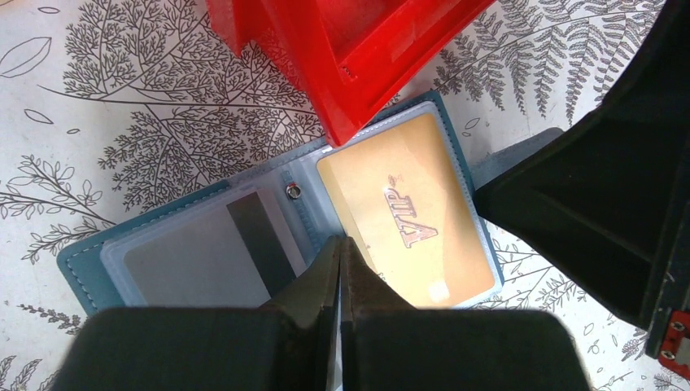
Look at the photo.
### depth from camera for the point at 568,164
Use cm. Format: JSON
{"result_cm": 11.4}

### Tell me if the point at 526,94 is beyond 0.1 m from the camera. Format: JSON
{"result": true}

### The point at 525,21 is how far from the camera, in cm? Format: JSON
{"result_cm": 17.2}

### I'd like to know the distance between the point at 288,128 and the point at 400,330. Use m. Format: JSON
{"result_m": 0.124}

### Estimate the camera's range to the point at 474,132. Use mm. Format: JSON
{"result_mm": 169}

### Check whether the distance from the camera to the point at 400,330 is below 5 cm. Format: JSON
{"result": true}

